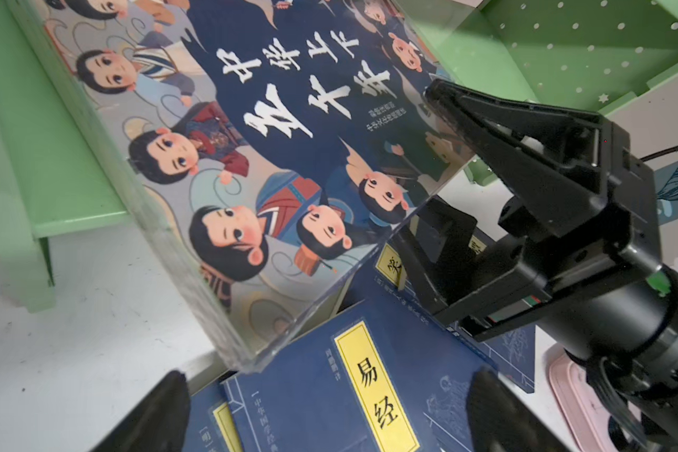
[request] To line the tool tip up with the cover located at x=240, y=73, do you move up or down in the image?
[reply] up
[request] L/R offset to the cover located at x=240, y=73 from the tips?
[reply] left 0.039 metres
[request] how much further forward from the fingertips to the cover located at x=240, y=73
[reply] 0.110 metres
[request] In the left-right direction, how far is the yellow label located at x=394, y=434 from the fingers?
[reply] right 0.051 metres
[request] How far forward of the tool tip is the yellow label located at x=394, y=434, along the tool axis?
[reply] 0.092 metres
